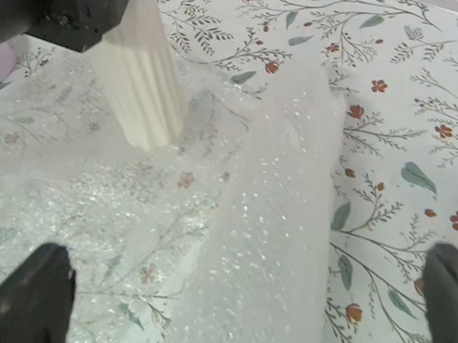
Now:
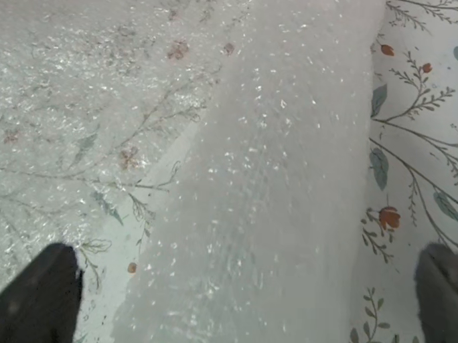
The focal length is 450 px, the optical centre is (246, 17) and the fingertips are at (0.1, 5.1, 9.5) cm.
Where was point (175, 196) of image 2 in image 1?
[184, 299]
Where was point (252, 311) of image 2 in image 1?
out of view
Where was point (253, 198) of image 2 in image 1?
[241, 290]
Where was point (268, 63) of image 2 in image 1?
[252, 188]
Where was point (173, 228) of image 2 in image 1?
[184, 317]
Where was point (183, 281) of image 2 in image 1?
out of view
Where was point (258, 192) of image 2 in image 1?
[244, 285]
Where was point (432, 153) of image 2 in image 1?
[385, 257]
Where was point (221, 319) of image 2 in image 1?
out of view
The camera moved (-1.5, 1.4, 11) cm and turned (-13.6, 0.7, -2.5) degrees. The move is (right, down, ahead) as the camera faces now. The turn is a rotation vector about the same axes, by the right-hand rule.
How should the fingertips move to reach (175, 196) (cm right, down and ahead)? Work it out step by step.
Same point in image 1: (184, 299)
Lens distortion: small, but non-square pixels can throw off triangulation
Estimated depth ~ 20.5 cm
Right of the camera ~ -3.3 cm
Down from the camera ~ 7.6 cm
Offset = (right, down, depth) - fingertips = (-3.3, 7.6, 20.5) - (0.1, 5.1, 9.5) = (-3.4, 2.5, 11.0) cm
Between the fingers? no
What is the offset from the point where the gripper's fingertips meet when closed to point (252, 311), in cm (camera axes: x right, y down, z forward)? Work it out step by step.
Same point in image 1: out of view, so can't triangulate
Estimated depth ~ 16.8 cm
Right of the camera ~ 0.2 cm
Down from the camera ~ 10.3 cm
Offset = (right, down, depth) - fingertips = (0.2, 10.3, 16.8) - (0.1, 5.1, 9.5) = (0.1, 5.2, 7.3) cm
Between the fingers? no
